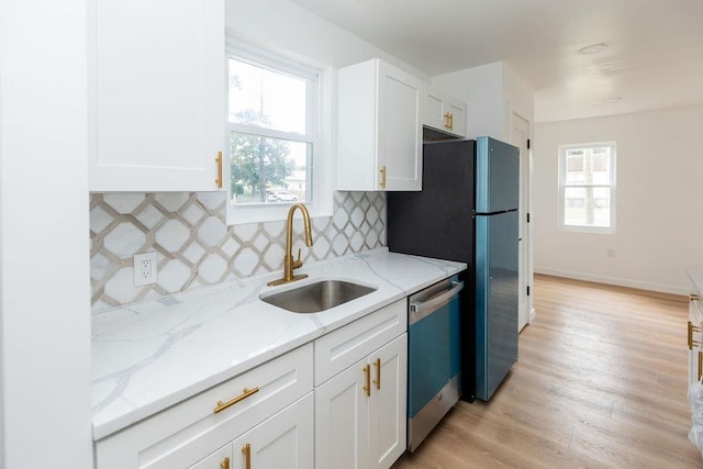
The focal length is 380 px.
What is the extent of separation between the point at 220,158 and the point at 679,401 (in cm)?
308

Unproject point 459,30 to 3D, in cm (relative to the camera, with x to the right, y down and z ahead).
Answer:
(68, -128, 239)

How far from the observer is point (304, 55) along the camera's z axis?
2.08m

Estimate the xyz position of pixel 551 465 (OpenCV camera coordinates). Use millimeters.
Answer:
(972, 1118, 1847)

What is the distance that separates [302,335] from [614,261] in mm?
5566

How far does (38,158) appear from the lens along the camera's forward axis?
0.67 m

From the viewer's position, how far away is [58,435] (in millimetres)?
711

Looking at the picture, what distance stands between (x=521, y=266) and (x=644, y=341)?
1.21 m

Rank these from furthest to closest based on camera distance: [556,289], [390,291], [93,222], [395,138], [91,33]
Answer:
1. [556,289]
2. [395,138]
3. [390,291]
4. [93,222]
5. [91,33]

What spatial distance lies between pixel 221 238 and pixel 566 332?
333 cm

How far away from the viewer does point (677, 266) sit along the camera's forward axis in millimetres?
4836

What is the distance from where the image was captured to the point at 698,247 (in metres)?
4.67

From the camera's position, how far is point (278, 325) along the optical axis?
1.29 meters

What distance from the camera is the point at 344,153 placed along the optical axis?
7.32ft

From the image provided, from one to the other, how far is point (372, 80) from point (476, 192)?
2.86 feet

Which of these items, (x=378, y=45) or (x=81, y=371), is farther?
(x=378, y=45)

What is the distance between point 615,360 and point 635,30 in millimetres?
2379

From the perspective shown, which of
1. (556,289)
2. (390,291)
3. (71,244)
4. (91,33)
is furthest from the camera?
(556,289)

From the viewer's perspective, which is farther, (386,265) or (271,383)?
(386,265)

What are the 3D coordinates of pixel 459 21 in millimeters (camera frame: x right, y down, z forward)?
(645, -1271, 2271)

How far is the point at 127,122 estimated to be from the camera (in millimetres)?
1080

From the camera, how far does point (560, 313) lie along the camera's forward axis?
13.5 ft

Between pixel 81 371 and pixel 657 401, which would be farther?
pixel 657 401
